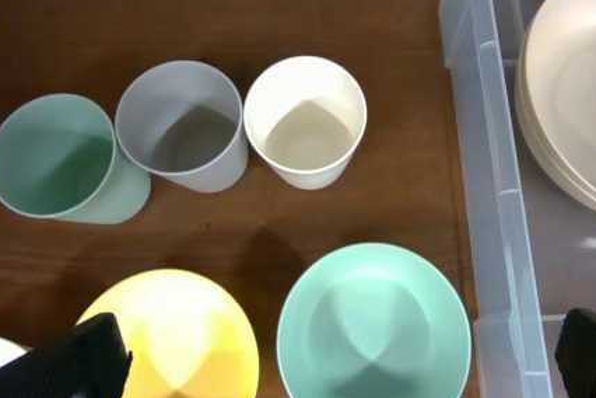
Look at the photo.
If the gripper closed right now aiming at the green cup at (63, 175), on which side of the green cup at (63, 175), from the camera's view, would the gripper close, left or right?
Right
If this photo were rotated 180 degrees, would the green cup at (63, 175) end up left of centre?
No
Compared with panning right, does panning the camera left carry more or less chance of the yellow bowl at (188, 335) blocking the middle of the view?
More
